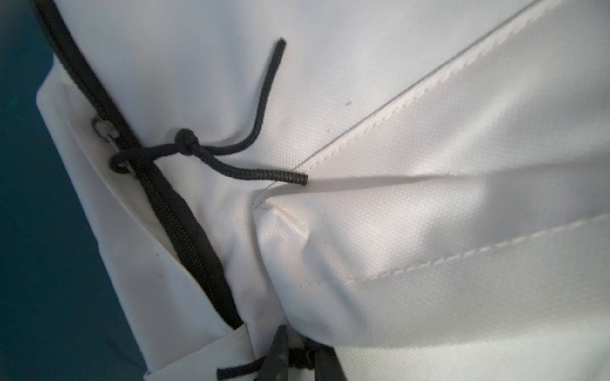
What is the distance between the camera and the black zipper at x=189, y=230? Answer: Estimated at 0.094 m.
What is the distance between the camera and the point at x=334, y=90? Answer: Estimated at 0.075 m.
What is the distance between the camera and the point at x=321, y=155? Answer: Estimated at 0.079 m.
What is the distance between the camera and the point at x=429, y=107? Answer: Estimated at 0.067 m.
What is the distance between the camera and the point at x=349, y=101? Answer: Estimated at 0.074 m.
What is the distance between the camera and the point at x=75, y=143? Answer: Estimated at 0.094 m.
